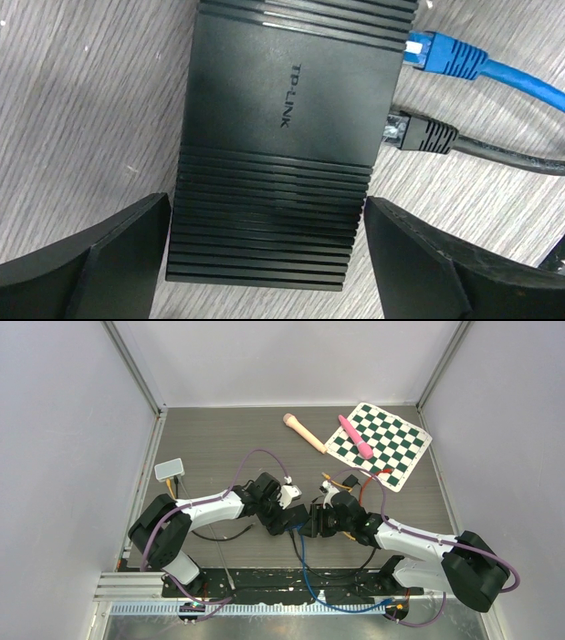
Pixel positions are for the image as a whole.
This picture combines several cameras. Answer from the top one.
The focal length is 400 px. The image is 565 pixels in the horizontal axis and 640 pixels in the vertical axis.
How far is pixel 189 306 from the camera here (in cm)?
17.2

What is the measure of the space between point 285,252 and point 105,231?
60 millimetres

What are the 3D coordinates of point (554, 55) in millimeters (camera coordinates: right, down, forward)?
(111, -42, 162)

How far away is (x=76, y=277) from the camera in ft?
0.264

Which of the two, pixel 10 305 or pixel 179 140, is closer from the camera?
pixel 10 305

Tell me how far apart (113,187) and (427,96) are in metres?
0.128

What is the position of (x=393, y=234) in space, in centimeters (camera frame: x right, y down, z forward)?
(3.3, 2.2, 11.8)

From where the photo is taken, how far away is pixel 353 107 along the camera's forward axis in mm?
124

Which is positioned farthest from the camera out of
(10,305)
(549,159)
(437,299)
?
(549,159)

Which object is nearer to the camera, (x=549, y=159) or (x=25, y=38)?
(x=25, y=38)

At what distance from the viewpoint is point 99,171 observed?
0.145m

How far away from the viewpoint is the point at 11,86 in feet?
0.426

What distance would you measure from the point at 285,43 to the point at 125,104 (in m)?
0.063

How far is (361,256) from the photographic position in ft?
0.588

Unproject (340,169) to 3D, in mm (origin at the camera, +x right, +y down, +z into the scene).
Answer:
(19, 3, 130)

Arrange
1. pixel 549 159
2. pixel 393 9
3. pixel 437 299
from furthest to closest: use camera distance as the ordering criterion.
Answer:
pixel 549 159 > pixel 393 9 > pixel 437 299

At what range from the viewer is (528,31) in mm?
156

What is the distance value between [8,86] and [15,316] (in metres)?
0.099

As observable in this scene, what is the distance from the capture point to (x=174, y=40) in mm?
134

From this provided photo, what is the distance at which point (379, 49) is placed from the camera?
0.120m

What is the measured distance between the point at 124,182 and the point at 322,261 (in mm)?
80

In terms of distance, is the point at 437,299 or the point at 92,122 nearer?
the point at 437,299

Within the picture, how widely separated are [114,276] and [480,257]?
0.087 metres
